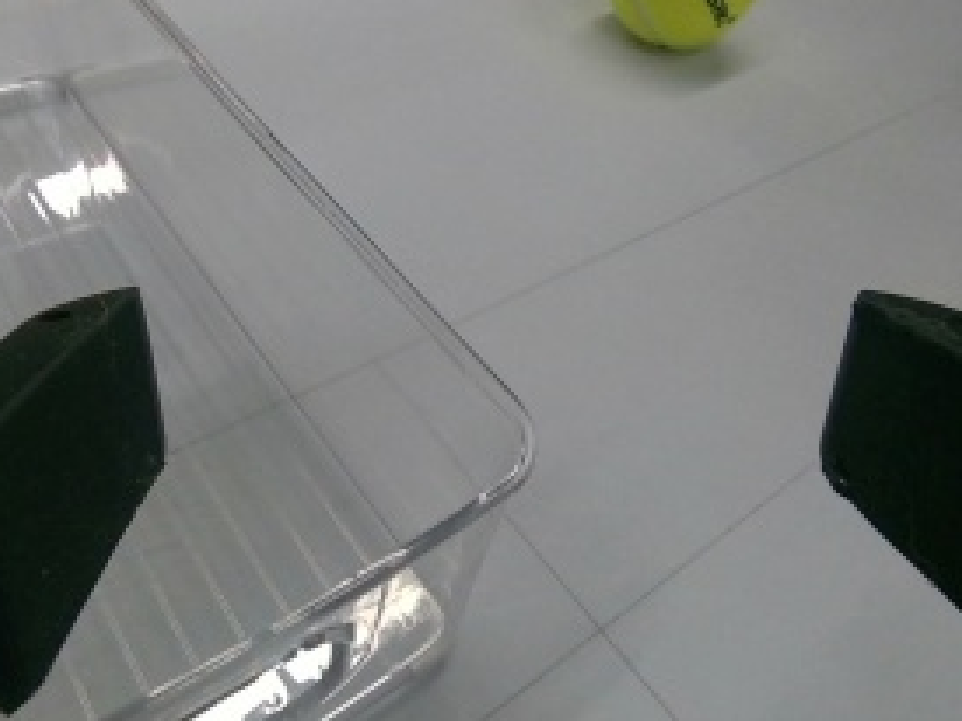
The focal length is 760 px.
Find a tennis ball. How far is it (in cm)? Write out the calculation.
Position in the image: (662, 19)
Edges: (613, 10), (746, 10)
Size in pixels = 746 - 613 = 133 px
Physical size ≈ 5.4 cm
Distance = focal length · physical size / size in pixels = 760 · 5.4 / 133 = 30.9 cm
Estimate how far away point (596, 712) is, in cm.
15.5
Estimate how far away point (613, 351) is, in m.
0.22
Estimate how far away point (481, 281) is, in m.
0.23
